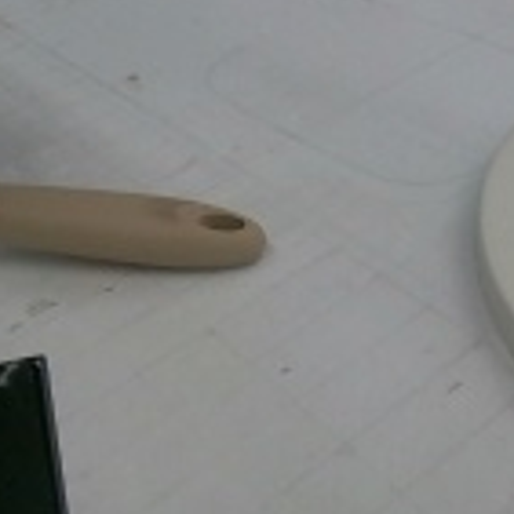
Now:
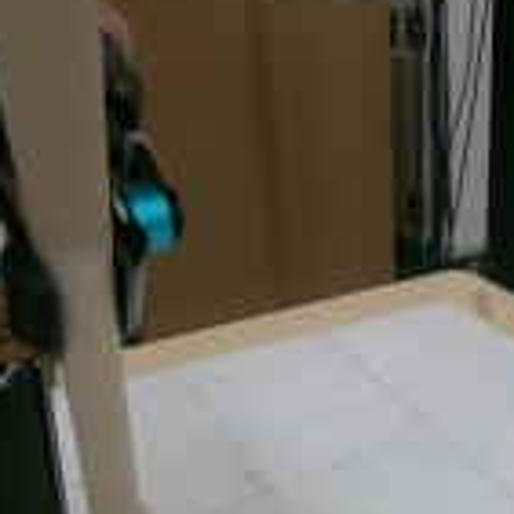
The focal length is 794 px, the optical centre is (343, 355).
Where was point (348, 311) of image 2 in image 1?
out of view
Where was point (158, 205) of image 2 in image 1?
moved
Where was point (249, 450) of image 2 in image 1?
out of view
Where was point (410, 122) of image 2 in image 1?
out of view
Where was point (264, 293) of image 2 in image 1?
out of view
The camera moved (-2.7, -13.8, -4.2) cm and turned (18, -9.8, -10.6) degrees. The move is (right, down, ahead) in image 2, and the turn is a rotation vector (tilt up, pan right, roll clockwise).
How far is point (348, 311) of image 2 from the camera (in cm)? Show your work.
In image 1: out of view, so can't triangulate
Depth by eye ≈ 78.1 cm
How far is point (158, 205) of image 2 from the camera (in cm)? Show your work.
In image 1: it moved, so can't triangulate
Depth by eye ≈ 19.8 cm
